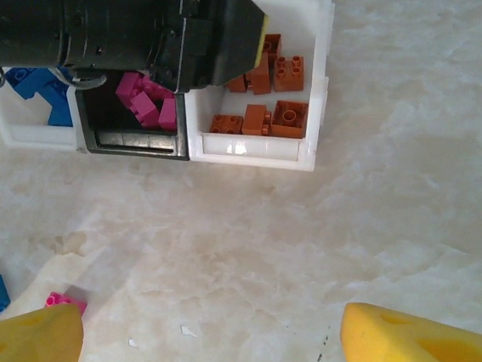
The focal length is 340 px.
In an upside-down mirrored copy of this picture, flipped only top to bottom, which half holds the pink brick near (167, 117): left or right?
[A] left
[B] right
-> A
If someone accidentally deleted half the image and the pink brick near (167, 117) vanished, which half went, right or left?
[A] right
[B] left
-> B
